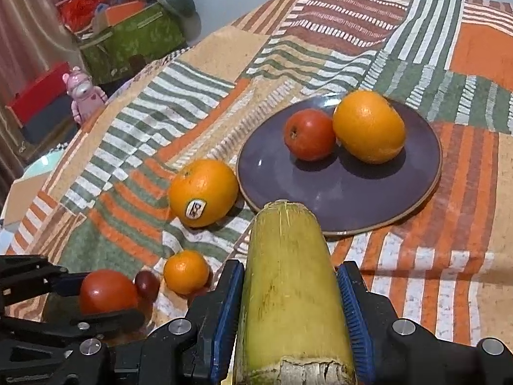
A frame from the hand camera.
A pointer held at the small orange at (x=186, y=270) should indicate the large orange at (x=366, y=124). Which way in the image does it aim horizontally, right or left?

Right.

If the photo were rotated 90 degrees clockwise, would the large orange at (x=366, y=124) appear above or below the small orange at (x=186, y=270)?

Below.

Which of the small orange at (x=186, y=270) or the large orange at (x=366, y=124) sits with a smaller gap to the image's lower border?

The small orange.

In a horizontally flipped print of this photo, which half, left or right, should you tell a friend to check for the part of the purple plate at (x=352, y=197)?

Left.

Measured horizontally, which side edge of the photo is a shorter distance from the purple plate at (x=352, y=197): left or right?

Right.

